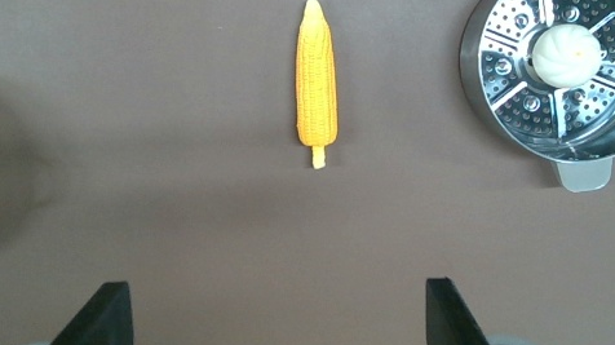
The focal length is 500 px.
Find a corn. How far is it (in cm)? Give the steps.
Pixel: (317, 123)
Edges: (296, 83), (335, 83)
Apparent size = 335 − 296 = 39 px
Real size ≈ 4.6 cm
Depth = focal length × real size ÷ apparent size = 500 × 4.6 ÷ 39 = 59.0 cm
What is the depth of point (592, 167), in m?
0.583
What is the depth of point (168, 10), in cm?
62.5
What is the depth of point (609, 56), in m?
0.601
